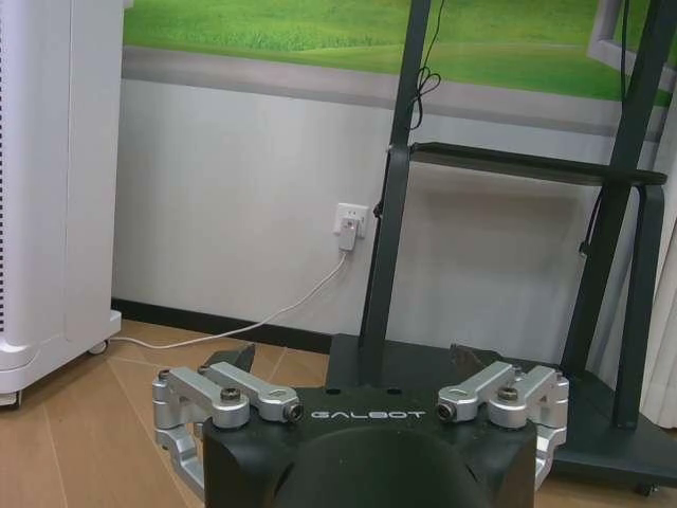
[INFO] the surface at (56, 280) depth from viewpoint: 0.781 m
[INFO] Euclidean the surface at (249, 93)–the surface at (592, 273): 0.982 m
[INFO] the surface at (249, 93) observed depth: 1.108 m
[INFO] deeper object, the surface at (22, 204) vs the surface at (609, 331): The surface at (609, 331)
